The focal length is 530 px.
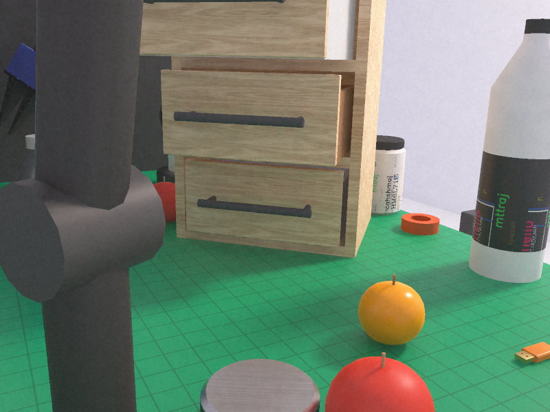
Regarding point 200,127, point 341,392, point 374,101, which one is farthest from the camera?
point 374,101

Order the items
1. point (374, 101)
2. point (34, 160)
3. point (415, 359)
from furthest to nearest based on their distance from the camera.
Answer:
point (374, 101) → point (34, 160) → point (415, 359)

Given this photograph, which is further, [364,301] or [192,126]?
[192,126]

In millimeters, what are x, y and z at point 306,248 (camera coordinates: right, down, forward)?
(45, 60, 748)

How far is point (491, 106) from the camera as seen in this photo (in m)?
0.65

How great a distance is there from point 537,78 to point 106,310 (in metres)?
0.54

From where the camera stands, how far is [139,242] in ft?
0.89

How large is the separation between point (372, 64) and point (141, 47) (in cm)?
31.4

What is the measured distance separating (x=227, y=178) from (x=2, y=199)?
497 millimetres

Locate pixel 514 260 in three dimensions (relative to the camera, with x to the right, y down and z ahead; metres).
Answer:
(0.293, 0.067, 0.654)

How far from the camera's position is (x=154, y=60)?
1.20 meters

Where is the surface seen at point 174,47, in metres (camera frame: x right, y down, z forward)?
(-0.102, -0.162, 0.546)

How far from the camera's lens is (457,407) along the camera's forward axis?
1.377 feet

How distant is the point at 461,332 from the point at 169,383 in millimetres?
291

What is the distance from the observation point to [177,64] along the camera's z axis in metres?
0.73

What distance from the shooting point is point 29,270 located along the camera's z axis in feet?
0.82

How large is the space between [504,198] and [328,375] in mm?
333

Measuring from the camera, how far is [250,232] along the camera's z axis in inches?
29.61

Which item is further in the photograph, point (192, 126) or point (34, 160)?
point (192, 126)

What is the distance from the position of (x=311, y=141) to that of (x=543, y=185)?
277mm

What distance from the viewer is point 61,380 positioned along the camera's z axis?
0.895 ft

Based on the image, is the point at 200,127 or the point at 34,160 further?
the point at 200,127

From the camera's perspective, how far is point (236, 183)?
0.74 meters
